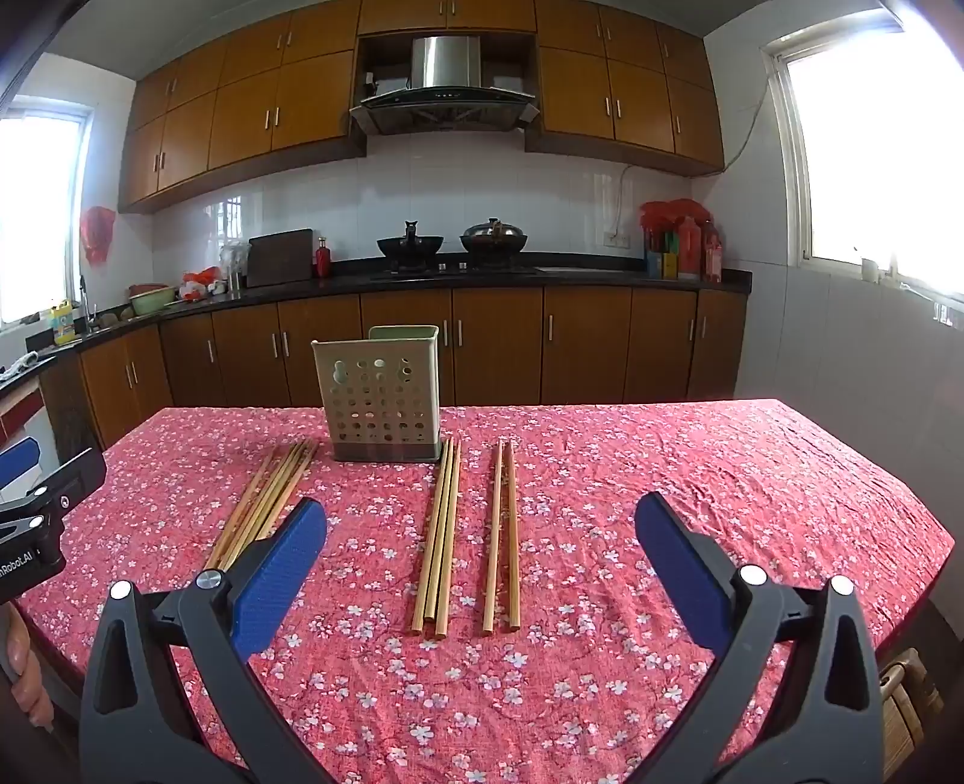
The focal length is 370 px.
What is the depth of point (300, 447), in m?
0.431
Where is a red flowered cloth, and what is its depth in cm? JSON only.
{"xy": [570, 698], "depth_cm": 15.7}
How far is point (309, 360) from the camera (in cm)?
149.2
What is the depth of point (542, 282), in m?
1.485
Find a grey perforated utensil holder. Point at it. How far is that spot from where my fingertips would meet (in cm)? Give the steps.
Where the fingertips would meet: at (484, 494), depth: about 12.9 cm
Grey perforated utensil holder: at (379, 385), depth: about 37.9 cm
Forward = object depth - fingertip depth = 37.9 - 12.9 = 25.0 cm
Right of the fingertips: about -10.7 cm
Down from the fingertips: about -4.4 cm
Distance = sqrt(forward^2 + right^2 + down^2) = sqrt(25.0^2 + (-10.7)^2 + (-4.4)^2) = 27.5 cm
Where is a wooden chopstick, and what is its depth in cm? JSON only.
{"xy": [497, 483], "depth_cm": 36.8}
